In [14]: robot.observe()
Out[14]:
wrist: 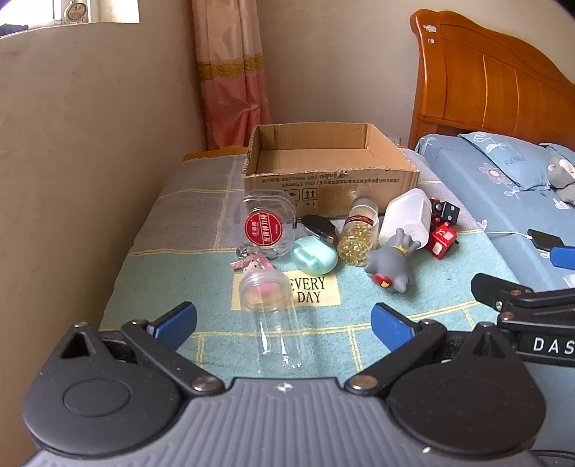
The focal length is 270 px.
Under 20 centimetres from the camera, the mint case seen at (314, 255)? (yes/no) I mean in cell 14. no
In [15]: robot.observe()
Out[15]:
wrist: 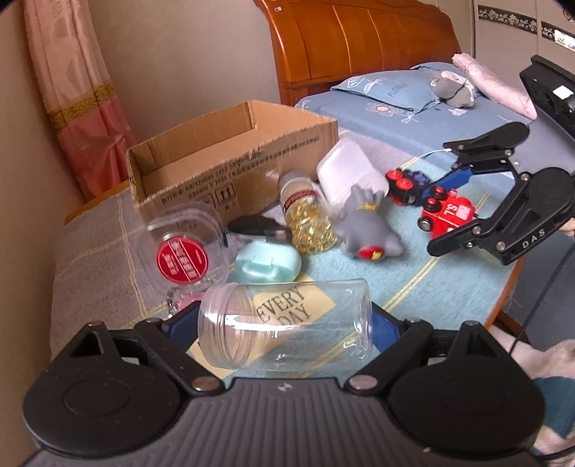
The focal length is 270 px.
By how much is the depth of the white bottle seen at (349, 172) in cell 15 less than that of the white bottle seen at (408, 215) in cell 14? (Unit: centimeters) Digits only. 4.1
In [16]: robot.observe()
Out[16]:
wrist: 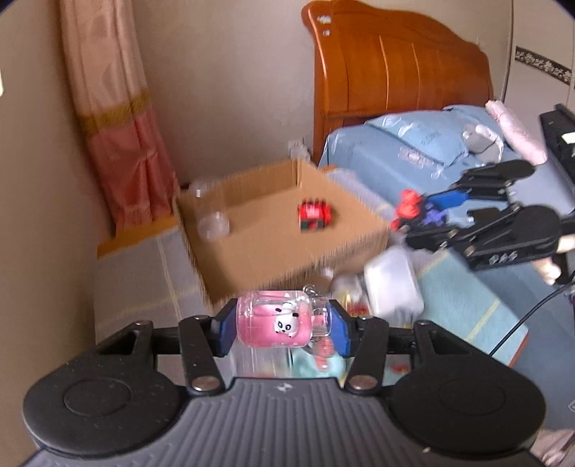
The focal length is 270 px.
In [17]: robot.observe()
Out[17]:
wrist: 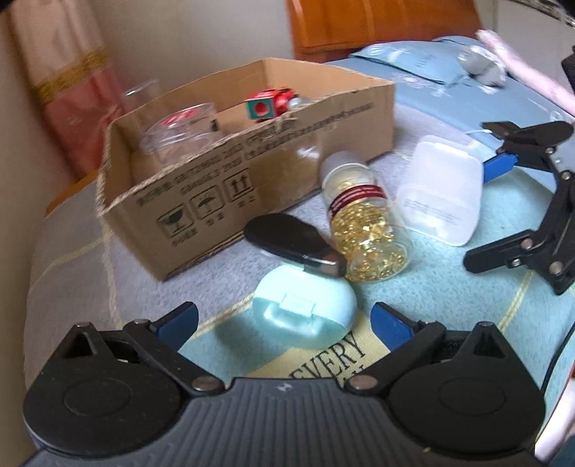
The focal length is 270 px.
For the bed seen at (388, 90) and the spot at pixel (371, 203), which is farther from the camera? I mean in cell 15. bed seen at (388, 90)
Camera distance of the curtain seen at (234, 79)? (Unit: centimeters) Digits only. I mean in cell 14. 74.3
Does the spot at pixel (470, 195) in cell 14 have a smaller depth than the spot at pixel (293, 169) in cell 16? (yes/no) no
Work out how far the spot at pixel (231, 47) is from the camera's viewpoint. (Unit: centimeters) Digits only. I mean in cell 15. 93.5
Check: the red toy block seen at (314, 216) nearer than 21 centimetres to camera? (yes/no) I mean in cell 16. no
